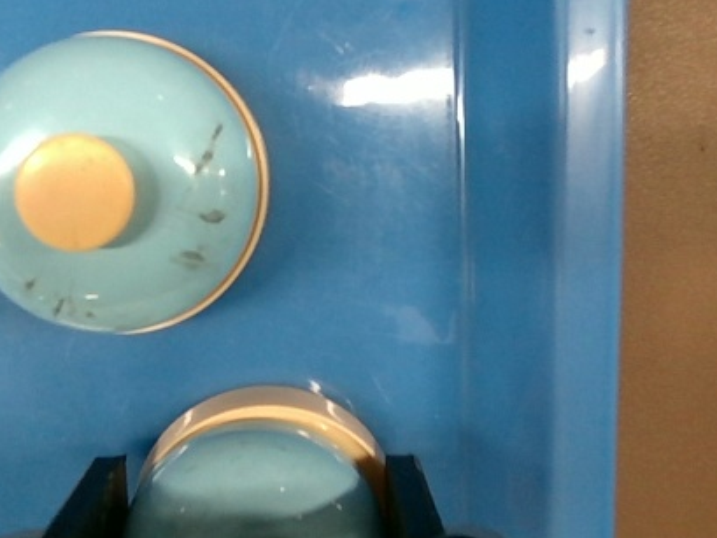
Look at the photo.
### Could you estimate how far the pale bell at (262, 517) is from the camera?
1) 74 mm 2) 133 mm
2) 133 mm

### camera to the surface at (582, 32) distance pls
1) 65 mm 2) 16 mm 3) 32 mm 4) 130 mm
4) 130 mm

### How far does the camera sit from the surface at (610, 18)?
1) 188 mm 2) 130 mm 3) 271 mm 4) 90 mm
2) 130 mm

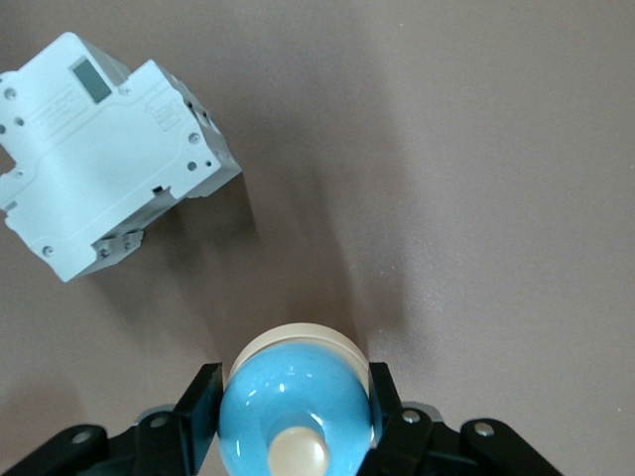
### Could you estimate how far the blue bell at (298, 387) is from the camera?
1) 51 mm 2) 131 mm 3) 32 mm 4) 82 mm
2) 131 mm

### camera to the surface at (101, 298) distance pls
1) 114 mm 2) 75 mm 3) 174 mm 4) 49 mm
3) 174 mm

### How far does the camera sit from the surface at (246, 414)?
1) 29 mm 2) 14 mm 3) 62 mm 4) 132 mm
4) 132 mm

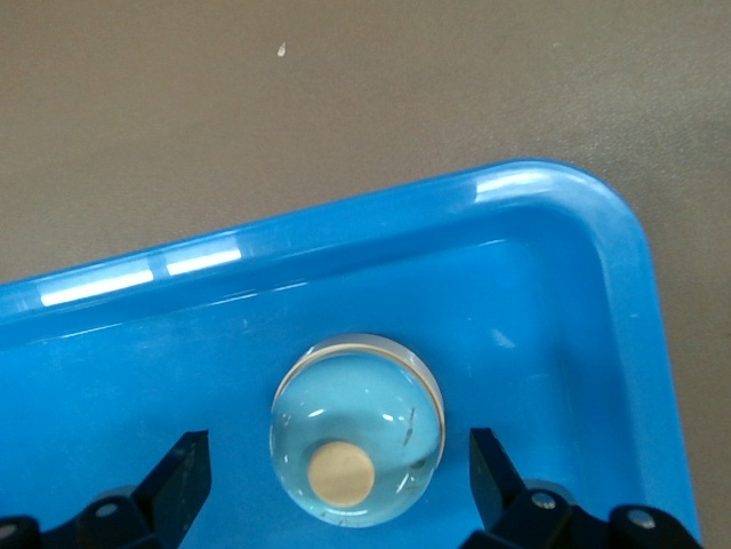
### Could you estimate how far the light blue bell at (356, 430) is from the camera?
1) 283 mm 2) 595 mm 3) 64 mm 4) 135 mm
4) 135 mm

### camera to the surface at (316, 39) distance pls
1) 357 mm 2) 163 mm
2) 163 mm

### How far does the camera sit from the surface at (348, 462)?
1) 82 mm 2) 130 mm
2) 130 mm

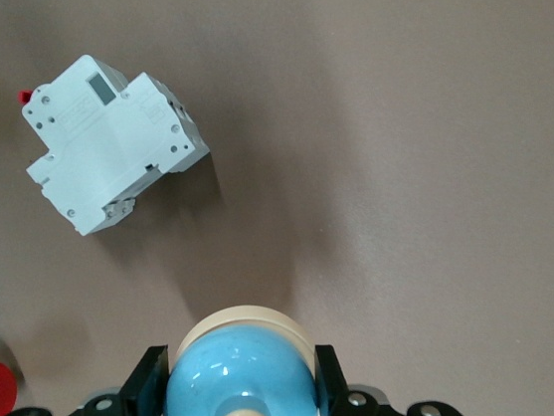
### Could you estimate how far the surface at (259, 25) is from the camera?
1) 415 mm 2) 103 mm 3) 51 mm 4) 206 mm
4) 206 mm

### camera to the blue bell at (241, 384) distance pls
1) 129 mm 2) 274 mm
1) 129 mm

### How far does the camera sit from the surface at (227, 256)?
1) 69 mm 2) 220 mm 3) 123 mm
2) 220 mm

